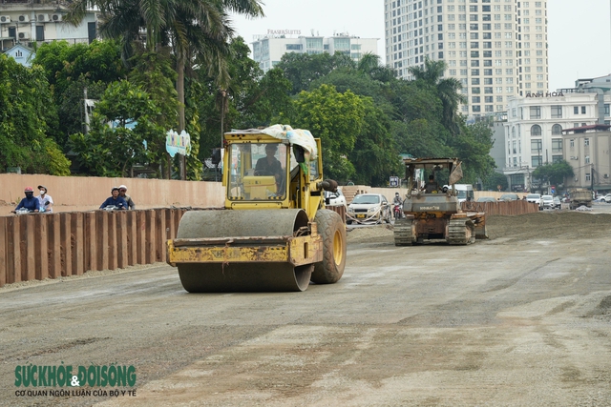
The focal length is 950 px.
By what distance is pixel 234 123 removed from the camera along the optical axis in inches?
2613

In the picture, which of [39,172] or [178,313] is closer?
[178,313]

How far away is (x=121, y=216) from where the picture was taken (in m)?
22.1

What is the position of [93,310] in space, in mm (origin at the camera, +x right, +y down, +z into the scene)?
(-2972, 1496, 13266)

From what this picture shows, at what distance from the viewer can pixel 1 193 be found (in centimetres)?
2761

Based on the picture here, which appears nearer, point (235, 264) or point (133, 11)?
point (235, 264)

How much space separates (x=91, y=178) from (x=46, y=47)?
32988 mm

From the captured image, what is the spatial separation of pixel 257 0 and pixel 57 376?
4155 cm

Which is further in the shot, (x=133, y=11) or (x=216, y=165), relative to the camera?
(x=133, y=11)

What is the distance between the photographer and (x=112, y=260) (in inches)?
853

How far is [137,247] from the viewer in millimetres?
22938

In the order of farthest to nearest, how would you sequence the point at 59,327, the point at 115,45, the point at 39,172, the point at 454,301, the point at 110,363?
1. the point at 115,45
2. the point at 39,172
3. the point at 454,301
4. the point at 59,327
5. the point at 110,363

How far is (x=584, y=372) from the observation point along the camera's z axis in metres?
8.20

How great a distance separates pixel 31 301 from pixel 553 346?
28.4 ft

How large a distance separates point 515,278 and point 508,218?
36937 mm

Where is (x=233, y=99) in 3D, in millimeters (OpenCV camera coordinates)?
(-5098, -7360, 67062)

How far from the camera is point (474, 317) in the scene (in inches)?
471

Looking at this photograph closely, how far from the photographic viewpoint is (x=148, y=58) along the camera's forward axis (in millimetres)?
47156

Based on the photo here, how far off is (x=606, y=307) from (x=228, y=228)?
5919 millimetres

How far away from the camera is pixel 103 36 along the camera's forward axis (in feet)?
150

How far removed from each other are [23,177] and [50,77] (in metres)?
34.9

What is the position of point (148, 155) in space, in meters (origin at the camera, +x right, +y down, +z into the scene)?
(-7.30, -2.22, 44.06)

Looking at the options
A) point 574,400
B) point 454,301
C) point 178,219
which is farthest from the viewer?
point 178,219
